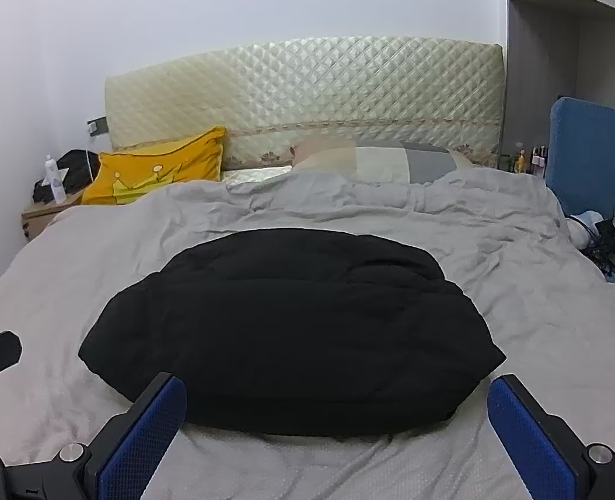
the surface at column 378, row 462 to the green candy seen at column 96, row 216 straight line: Green candy not visible
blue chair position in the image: column 585, row 157
